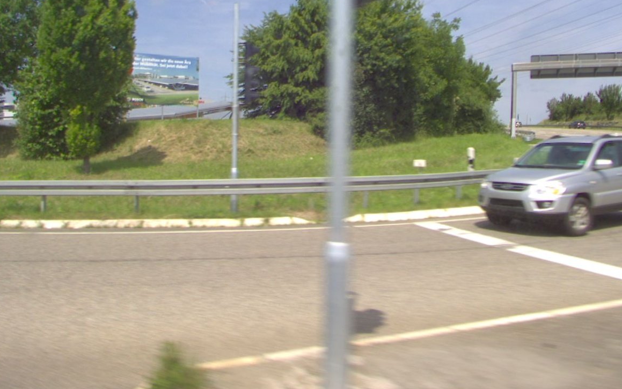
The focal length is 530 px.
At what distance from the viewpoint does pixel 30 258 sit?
761 centimetres

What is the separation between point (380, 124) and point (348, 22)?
2735 centimetres

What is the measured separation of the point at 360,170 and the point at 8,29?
18.1m

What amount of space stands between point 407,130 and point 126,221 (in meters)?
26.5

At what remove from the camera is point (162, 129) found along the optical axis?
73.9ft

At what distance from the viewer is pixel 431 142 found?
103 ft

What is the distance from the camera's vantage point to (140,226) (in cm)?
1050

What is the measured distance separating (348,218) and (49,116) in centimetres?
2211

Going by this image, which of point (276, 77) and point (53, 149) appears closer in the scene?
point (53, 149)

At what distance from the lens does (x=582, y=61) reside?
44.8 m

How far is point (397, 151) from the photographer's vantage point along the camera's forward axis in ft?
88.2

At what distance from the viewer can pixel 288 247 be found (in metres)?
8.53

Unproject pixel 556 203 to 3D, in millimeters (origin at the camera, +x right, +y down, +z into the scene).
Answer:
(4101, 138, 8982)

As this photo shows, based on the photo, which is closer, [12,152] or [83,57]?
[83,57]

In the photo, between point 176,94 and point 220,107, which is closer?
point 176,94

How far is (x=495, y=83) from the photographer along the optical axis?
52835 millimetres

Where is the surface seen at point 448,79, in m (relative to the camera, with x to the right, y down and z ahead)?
(10.45, -8.44, 39.98)

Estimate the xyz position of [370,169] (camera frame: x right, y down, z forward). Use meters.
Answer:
(2.12, -0.88, 18.93)

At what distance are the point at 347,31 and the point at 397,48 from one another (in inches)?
1070

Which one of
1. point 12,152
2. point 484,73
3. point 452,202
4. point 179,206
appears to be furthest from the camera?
point 484,73

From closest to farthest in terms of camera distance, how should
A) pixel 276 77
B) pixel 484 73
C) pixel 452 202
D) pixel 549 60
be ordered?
1. pixel 452 202
2. pixel 276 77
3. pixel 549 60
4. pixel 484 73

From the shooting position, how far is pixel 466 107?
148ft

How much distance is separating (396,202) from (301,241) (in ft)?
15.3
